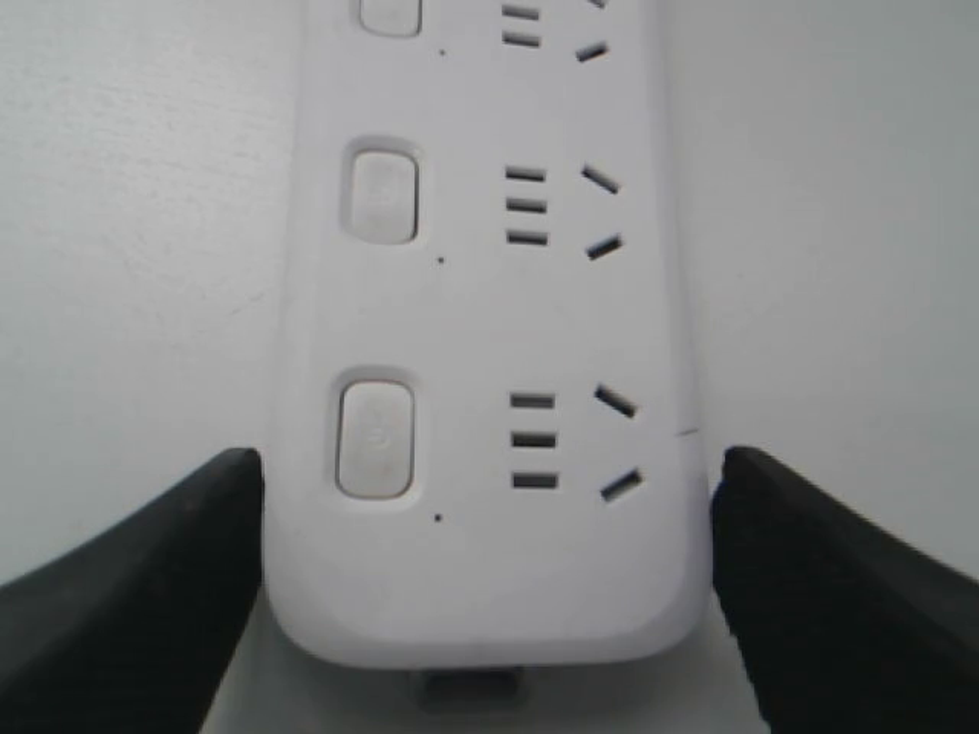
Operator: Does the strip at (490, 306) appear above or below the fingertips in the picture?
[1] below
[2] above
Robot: 2
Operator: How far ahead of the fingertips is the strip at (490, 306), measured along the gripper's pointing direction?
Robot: 1.6 centimetres.
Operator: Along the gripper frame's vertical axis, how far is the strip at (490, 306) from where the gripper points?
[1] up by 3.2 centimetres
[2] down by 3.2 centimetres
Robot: 1
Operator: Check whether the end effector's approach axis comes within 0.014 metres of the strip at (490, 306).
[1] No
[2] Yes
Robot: 1
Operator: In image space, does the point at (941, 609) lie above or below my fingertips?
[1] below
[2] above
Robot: 1
